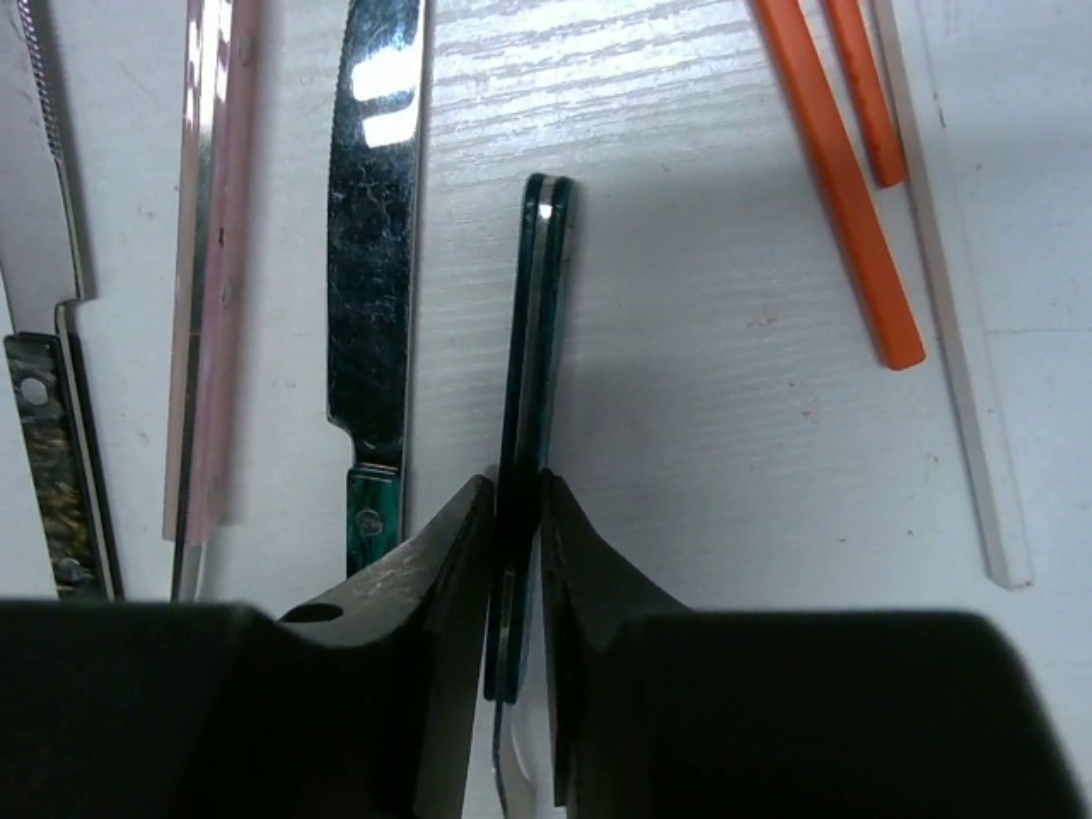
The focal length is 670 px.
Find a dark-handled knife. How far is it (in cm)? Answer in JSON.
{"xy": [381, 77], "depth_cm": 12.1}
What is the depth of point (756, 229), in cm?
12.5
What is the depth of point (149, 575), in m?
0.17
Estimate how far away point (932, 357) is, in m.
0.13
